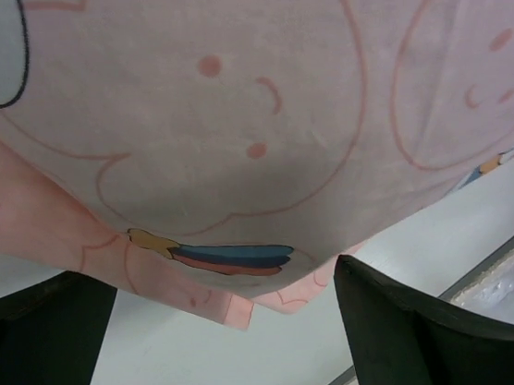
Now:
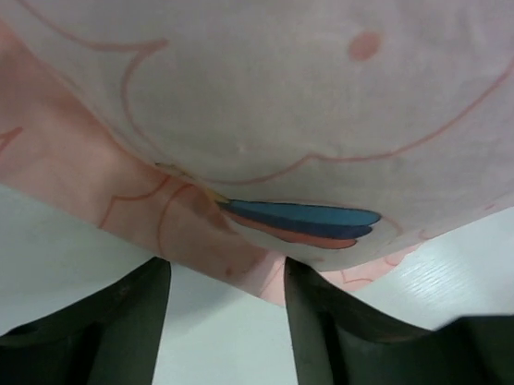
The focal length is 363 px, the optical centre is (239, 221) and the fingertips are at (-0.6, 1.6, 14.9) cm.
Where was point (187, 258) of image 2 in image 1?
[155, 292]
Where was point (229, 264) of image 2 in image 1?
[192, 296]
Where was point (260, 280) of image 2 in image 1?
[220, 308]
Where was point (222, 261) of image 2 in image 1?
[185, 294]
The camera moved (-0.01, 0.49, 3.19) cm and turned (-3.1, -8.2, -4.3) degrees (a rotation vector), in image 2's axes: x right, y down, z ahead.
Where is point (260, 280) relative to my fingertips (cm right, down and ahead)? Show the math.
Same point in image 1: (220, 308)
Lens distortion: small
Corrected for the turn = (220, 308) rotated by (3.1, 8.2, 4.3) degrees = (266, 288)
Shift in y = 288 − 280 = 8 px, too small to triangulate
Estimated depth ≈ 16.1 cm
Right of the camera = (x − centre x) × depth / focal length = (260 − 239) × 16.1 / 363 = 0.9 cm
Down from the camera = (y − centre y) × depth / focal length = (280 − 221) × 16.1 / 363 = 2.6 cm
Offset = (right, down, depth) − fingertips = (0.9, 2.6, 16.1) − (-0.6, 1.6, 14.9) = (1.5, 1.0, 1.2) cm
Would the fingertips close on that exact spot? maybe
